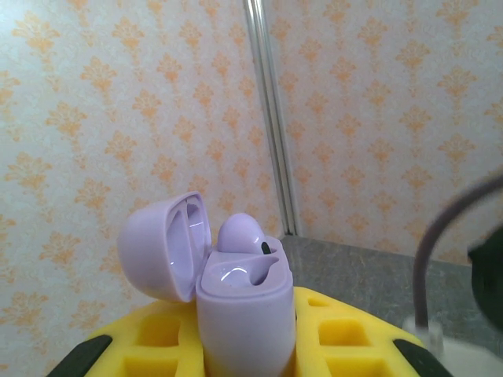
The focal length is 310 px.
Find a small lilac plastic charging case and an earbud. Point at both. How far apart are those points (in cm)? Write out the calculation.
Small lilac plastic charging case: pixel (241, 290), depth ≈ 5.8 cm
Earbud: pixel (241, 235), depth ≈ 8.0 cm
Difference in the image plane ≈ 0.7 cm
Depth difference = 8.0 − 5.8 = 2.2 cm
Straight-line distance = √(difference in the image plane² + depth difference²) = √(0.7² + 2.2²) = 2.3 cm
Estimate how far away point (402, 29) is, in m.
0.582
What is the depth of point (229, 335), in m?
0.055
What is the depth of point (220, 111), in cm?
70.8
